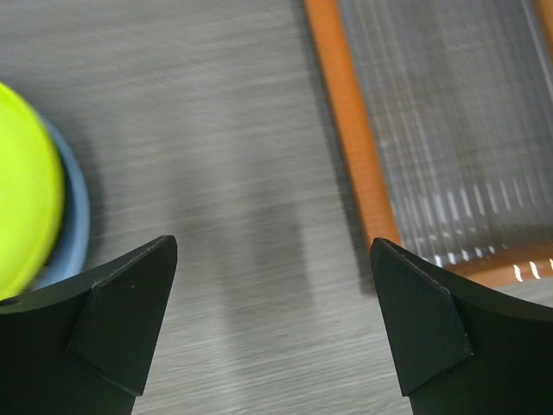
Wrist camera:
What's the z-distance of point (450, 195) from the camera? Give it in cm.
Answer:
I'd estimate 24.4 cm.
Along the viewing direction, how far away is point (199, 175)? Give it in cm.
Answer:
23.7 cm from the camera.
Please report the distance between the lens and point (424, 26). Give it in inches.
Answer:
Roughly 10.0 in.
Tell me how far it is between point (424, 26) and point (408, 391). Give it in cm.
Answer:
About 25.5 cm, straight-line.
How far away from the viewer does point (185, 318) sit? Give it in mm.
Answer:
Maybe 228 mm.
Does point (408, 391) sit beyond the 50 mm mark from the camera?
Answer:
yes
